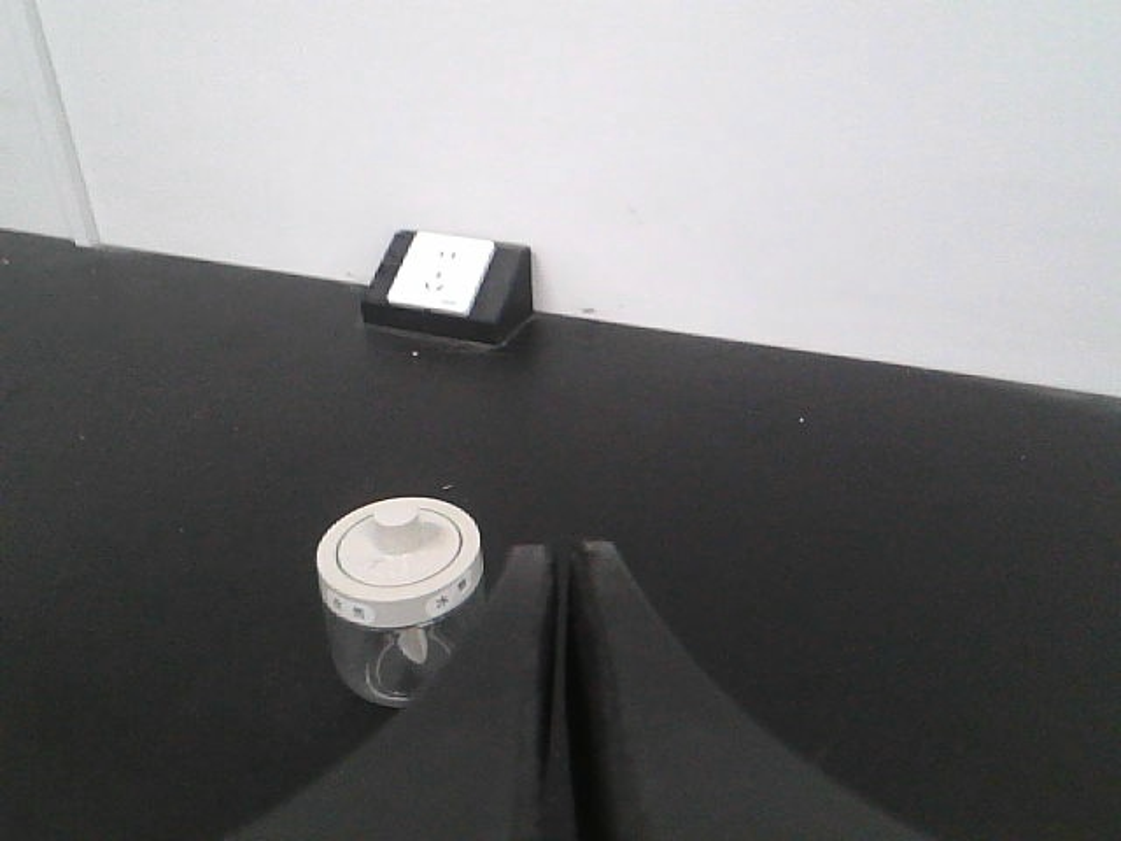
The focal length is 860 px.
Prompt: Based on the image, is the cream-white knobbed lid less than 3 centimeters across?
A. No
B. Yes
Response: A. No

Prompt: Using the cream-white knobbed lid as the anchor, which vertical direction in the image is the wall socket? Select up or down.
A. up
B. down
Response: A. up

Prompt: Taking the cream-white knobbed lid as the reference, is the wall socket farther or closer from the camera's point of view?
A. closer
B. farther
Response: B. farther

